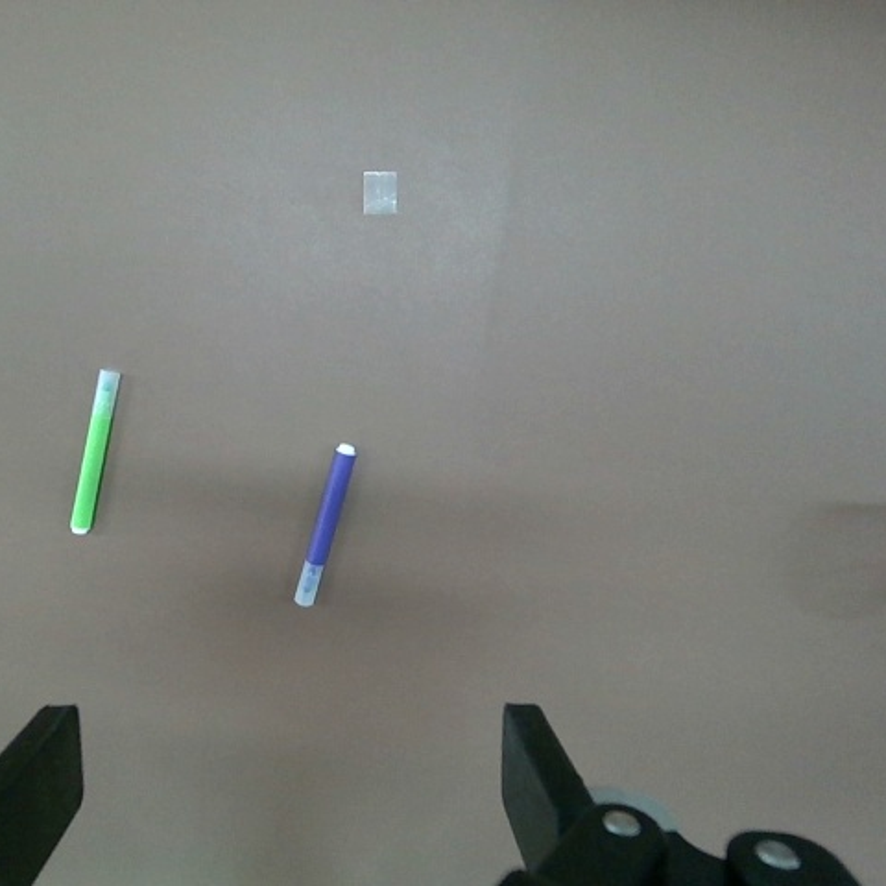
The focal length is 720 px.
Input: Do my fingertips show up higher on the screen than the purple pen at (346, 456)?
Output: No.
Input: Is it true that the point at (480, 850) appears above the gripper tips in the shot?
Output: No.
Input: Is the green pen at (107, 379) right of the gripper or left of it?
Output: The green pen at (107, 379)? left.
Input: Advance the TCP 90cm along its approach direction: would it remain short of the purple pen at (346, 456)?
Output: no
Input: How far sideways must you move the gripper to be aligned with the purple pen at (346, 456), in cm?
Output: It's 1.6cm to the right.
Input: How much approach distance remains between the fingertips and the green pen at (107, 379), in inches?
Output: Around 15.4in to go.
